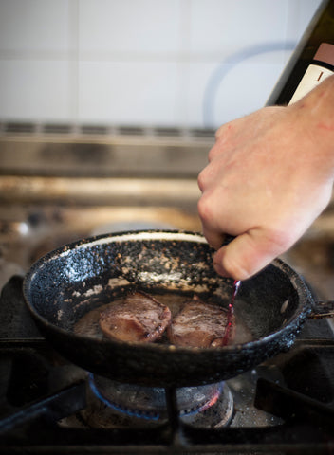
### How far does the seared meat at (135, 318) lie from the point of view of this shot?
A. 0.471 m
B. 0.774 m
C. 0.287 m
A

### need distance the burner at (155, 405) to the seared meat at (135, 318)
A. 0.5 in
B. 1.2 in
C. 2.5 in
C

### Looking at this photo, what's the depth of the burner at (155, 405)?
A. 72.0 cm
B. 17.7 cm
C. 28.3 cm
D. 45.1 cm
D

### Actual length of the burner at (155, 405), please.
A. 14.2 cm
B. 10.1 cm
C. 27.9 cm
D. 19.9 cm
B

